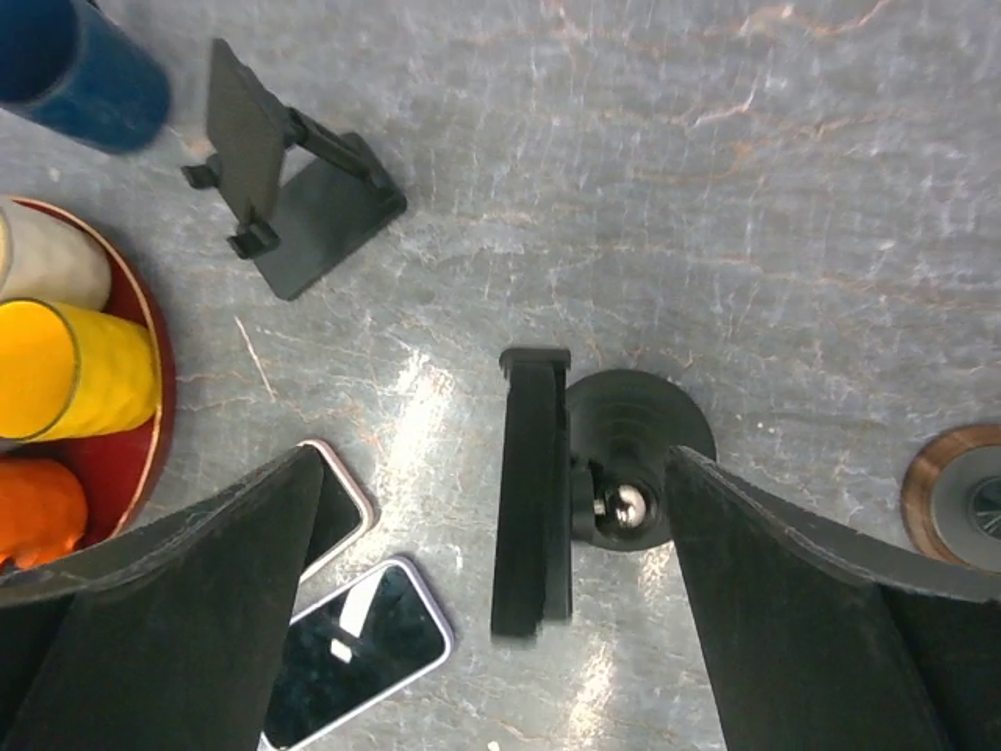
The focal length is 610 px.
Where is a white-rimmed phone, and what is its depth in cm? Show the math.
Position in the image: (377, 634)
Endpoints: (311, 609), (369, 706)
Span in pixels = √((369 - 311)² + (706 - 609)²) = 113 px
Actual span ≈ 7.3 cm
Depth = focal length · actual span / span in pixels = 610 · 7.3 / 113 = 39.4 cm
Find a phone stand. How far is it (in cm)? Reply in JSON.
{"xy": [301, 227], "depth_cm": 42.7}
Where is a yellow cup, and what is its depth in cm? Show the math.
Position in the image: (78, 368)
Endpoints: (80, 309), (80, 437)
Span in pixels = 437 - 309 = 128 px
Actual span ≈ 8.3 cm
Depth = focal length · actual span / span in pixels = 610 · 8.3 / 128 = 39.6 cm
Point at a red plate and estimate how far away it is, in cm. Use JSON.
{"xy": [119, 465], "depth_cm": 44.8}
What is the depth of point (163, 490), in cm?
44.5
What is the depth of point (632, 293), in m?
0.392
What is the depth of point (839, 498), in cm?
36.4
